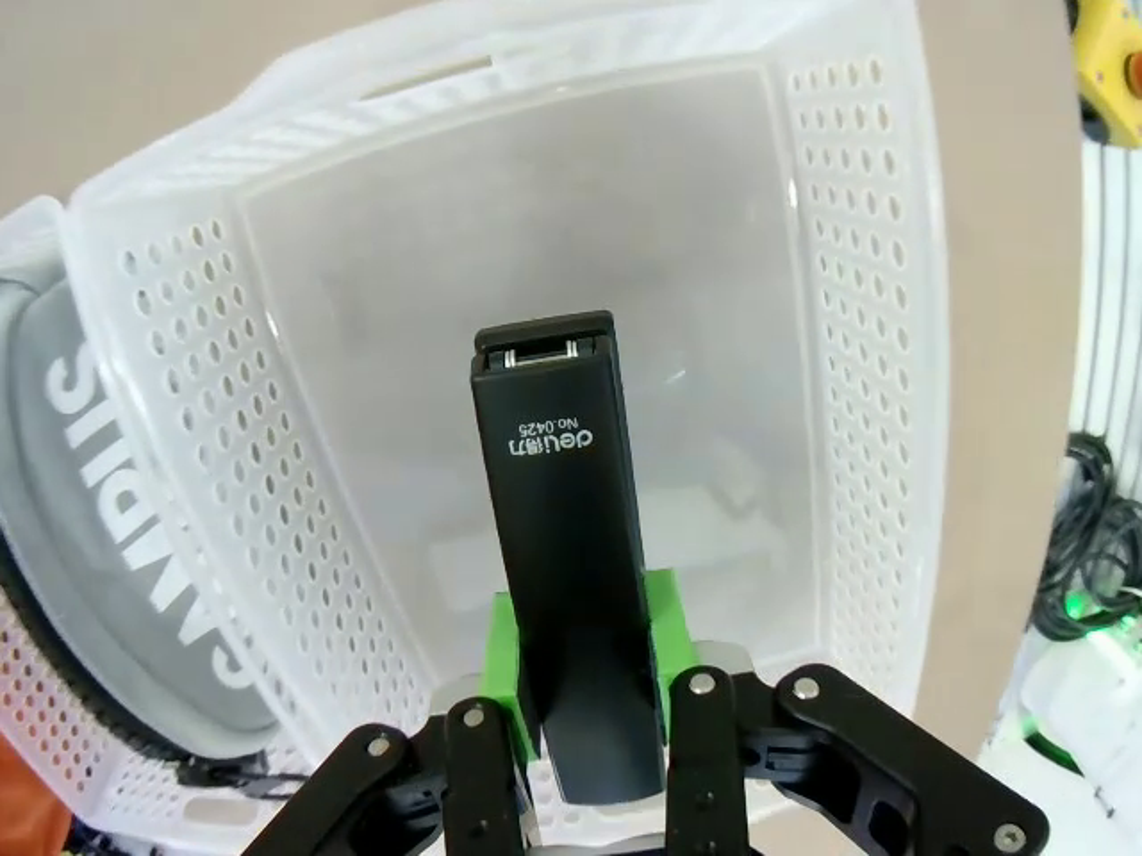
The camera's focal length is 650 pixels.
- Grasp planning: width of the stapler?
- ~1.2 inches
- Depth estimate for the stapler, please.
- ~5.3 inches
